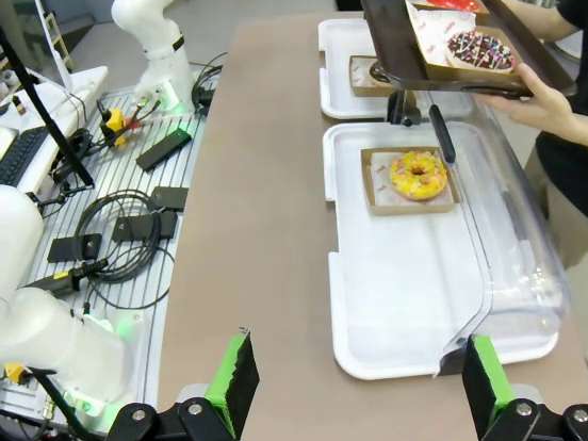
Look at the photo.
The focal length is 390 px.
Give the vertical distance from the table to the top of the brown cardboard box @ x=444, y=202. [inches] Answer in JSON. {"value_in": 1.0}
